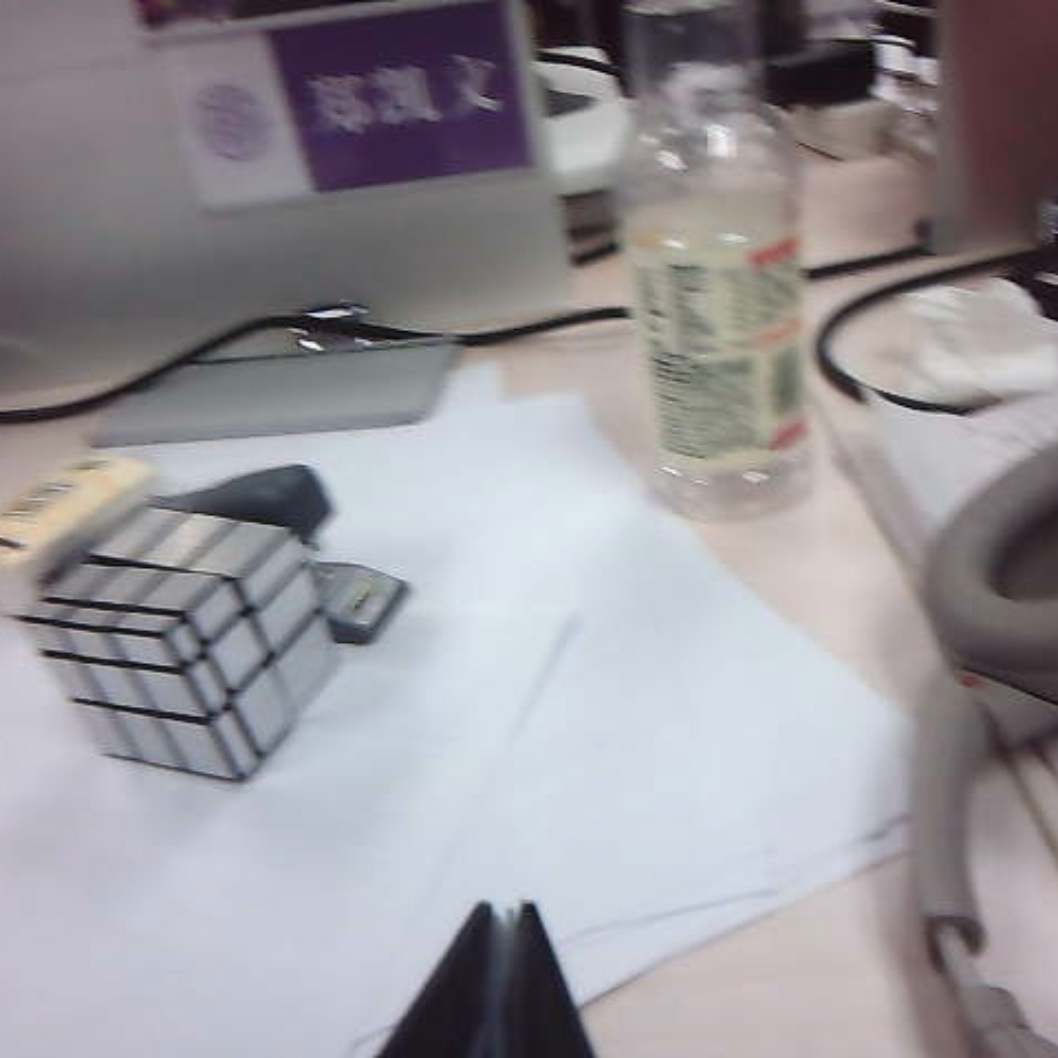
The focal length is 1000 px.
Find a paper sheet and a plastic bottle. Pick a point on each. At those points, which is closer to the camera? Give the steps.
Paper sheet: at (541, 748), depth ≈ 30.0 cm
Plastic bottle: at (717, 309), depth ≈ 34.2 cm
Depths: 30.0 < 34.2
Answer: paper sheet
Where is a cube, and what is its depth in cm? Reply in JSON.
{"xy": [177, 635], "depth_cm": 27.6}
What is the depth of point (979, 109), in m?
0.555
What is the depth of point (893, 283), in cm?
54.9
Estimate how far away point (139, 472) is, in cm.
42.9
